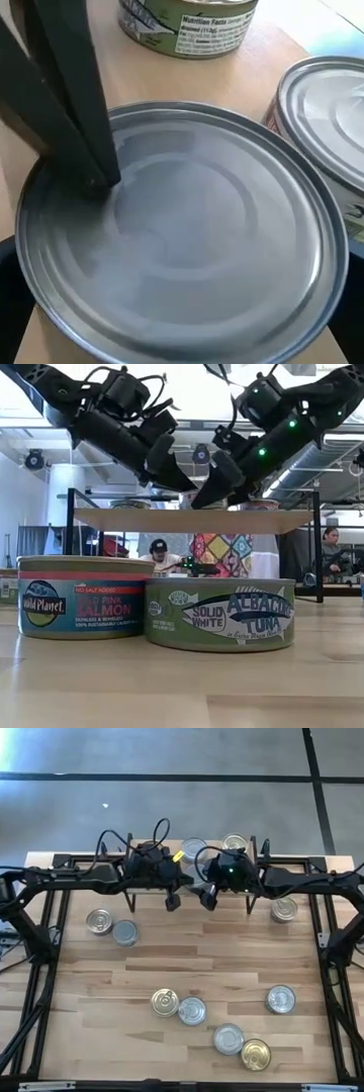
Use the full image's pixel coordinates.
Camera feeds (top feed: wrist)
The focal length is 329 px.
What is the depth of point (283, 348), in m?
0.074
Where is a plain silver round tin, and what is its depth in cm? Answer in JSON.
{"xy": [179, 228], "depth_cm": 9.0}
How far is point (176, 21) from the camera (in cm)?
17.5
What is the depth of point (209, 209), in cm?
9.3
